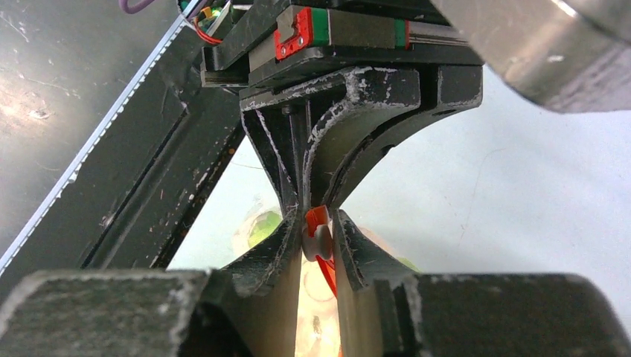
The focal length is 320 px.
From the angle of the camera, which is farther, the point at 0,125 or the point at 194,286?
the point at 0,125

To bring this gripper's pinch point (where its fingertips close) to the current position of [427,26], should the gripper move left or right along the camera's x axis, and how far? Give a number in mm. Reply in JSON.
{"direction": "right", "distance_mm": 30}

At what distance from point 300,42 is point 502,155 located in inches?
18.55

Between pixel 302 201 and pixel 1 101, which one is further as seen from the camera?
pixel 1 101

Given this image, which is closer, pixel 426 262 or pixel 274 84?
pixel 274 84

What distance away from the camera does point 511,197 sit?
0.451m

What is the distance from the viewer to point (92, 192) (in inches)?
13.24

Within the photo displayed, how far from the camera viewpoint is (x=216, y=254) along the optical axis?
14.07 inches

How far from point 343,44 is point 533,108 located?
20.83 inches

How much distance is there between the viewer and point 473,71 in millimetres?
95

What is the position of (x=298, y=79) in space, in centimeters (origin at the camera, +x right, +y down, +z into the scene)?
(-0.6, -3.1, 9.7)

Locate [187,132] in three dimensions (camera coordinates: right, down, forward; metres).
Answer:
(-0.151, -0.055, 0.369)

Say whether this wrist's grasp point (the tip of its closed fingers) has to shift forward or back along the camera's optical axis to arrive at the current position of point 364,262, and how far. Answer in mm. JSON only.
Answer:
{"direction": "back", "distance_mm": 64}

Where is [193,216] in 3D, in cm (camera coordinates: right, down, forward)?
(-14.0, 4.1, 35.9)

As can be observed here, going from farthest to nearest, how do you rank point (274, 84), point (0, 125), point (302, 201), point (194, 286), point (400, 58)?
point (0, 125)
point (302, 201)
point (274, 84)
point (400, 58)
point (194, 286)

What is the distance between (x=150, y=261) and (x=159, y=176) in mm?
92

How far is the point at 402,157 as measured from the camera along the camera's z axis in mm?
425

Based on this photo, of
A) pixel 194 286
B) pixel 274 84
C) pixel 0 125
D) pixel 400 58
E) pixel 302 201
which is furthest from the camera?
pixel 0 125

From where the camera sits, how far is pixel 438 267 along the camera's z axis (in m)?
0.409

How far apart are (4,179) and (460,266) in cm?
52.7

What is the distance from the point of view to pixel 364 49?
0.076 meters

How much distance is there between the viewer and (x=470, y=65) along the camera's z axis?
0.094 metres

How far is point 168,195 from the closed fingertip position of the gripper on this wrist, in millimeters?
263

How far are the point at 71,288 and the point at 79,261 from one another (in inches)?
14.52

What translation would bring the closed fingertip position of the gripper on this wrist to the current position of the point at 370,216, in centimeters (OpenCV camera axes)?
(6.7, 2.8, 25.3)

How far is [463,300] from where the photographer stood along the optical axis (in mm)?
33

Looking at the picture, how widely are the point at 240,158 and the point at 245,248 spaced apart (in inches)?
4.11
